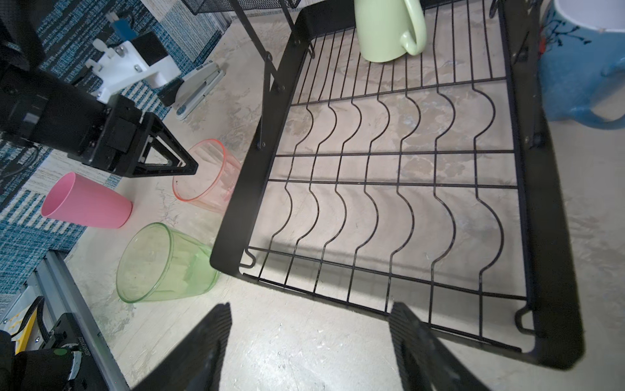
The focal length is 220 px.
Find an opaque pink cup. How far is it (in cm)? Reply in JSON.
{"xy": [86, 201], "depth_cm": 39.0}
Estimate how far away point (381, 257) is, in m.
0.236
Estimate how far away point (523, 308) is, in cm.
18.1
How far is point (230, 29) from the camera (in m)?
0.626
